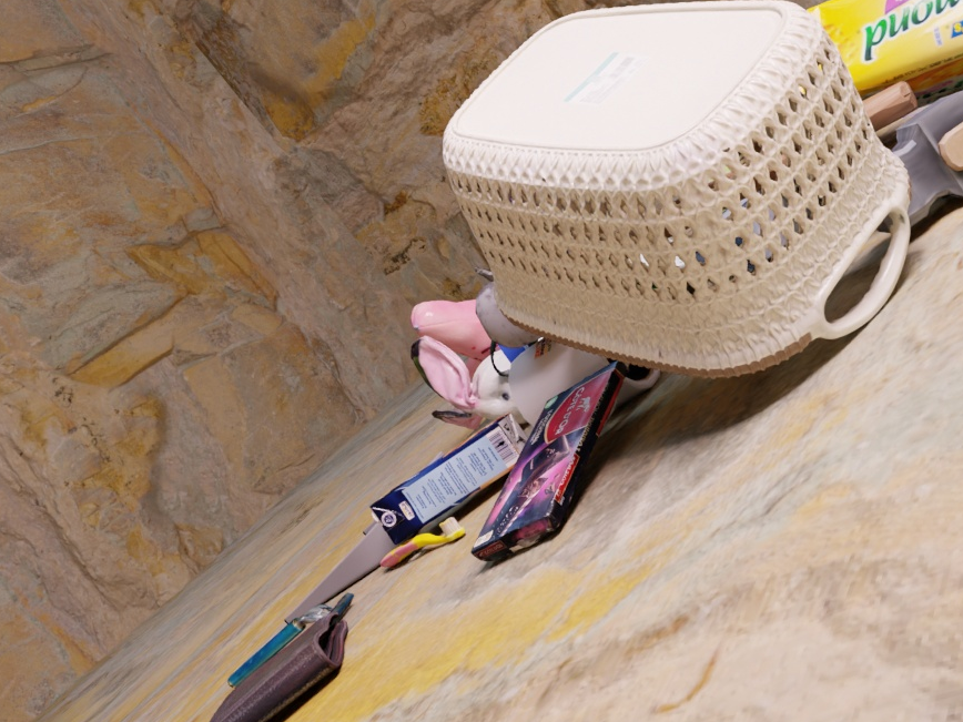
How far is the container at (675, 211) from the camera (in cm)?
56.6
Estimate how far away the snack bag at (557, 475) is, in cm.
65.2
